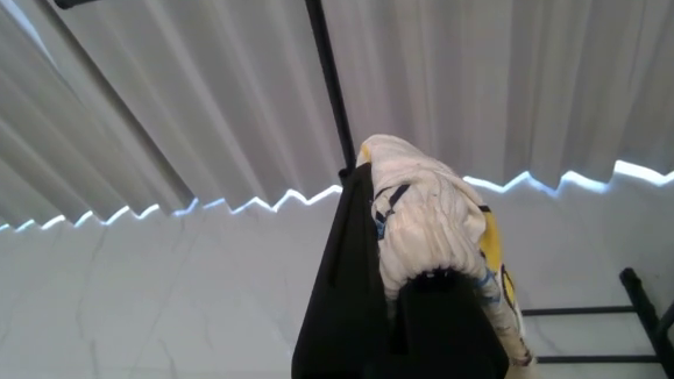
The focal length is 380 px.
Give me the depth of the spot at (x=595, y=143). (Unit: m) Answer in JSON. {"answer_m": 1.318}
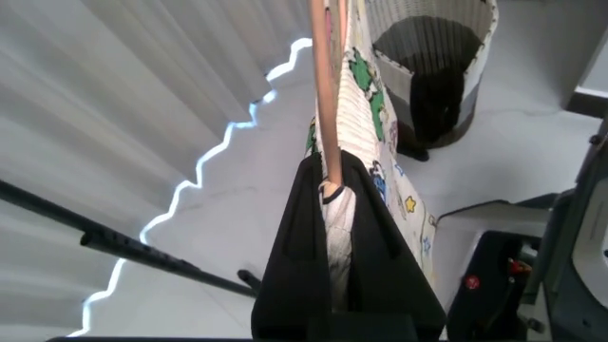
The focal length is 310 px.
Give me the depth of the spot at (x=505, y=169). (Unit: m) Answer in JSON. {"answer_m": 1.025}
